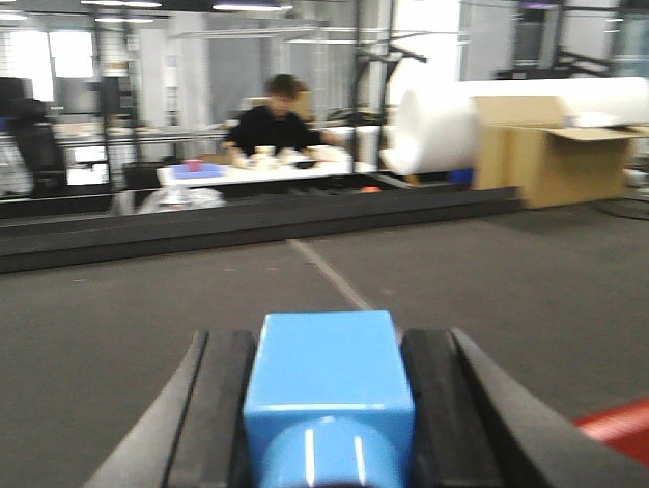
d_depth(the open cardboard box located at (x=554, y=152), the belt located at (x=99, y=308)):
53.7 cm
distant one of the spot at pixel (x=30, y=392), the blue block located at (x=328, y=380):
The spot at pixel (x=30, y=392)
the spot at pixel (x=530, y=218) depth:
144.3 cm
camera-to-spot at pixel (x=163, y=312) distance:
91.8 cm
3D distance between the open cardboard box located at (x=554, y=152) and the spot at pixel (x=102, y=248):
122.8 cm
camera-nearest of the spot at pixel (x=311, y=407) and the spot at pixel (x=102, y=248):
The spot at pixel (x=311, y=407)
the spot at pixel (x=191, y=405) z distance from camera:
8.8 cm
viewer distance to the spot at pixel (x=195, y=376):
9.6 cm
